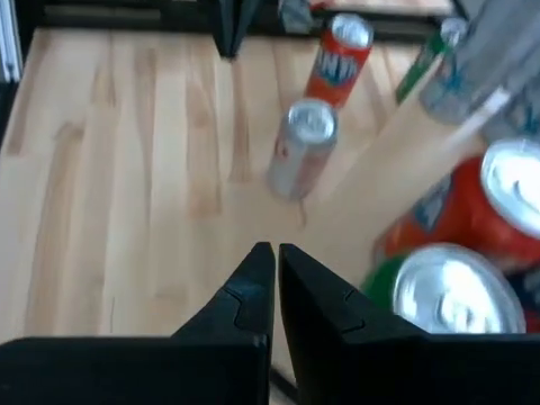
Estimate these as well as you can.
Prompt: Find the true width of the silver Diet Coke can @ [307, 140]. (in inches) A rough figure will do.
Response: 2 inches.

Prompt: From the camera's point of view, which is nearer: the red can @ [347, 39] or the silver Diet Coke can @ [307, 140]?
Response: The silver Diet Coke can.

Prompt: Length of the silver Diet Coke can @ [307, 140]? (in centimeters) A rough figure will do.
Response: 13 centimeters.

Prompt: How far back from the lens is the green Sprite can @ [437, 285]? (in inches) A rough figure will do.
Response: 6 inches.

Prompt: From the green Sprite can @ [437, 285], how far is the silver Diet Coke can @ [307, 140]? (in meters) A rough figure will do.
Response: 0.24 meters.

